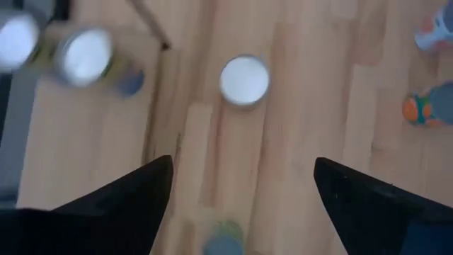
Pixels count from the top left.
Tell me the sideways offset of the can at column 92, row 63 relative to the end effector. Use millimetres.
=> left 173 mm
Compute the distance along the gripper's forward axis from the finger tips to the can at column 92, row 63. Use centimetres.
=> 18.5 cm
